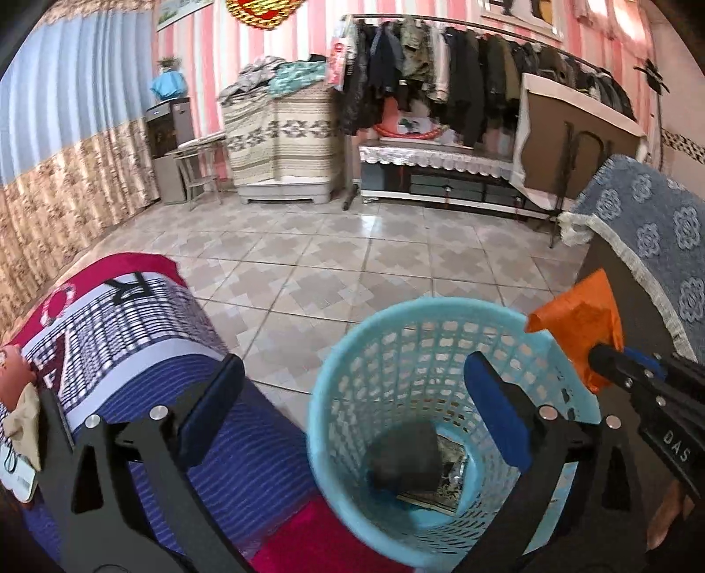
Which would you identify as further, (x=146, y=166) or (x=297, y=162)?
(x=146, y=166)

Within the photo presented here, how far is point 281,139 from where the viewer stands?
156.5cm

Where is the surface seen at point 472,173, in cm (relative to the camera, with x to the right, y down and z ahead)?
(77.8, -69.5, 154.9)

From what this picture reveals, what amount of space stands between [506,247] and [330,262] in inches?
38.55

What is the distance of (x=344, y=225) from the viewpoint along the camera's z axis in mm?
1543

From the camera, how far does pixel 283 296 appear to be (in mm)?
1049

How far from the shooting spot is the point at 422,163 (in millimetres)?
1594

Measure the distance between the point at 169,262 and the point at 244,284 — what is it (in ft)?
2.438

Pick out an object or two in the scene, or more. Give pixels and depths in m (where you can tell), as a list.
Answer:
- black cup (406, 454)
- bed (176, 335): 0.231 m

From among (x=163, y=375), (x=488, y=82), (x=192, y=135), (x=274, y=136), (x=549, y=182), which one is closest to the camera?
(x=163, y=375)

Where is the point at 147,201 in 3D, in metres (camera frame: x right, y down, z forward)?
(-2.064, -0.802, 2.093)

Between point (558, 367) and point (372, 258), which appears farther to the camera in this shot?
point (372, 258)

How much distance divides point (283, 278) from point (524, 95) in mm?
1578

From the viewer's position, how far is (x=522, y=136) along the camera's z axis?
1120mm

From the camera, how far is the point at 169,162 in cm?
191.8

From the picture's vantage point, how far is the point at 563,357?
19.6 centimetres

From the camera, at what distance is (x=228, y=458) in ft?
0.460

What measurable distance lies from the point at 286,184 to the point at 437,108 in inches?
46.03
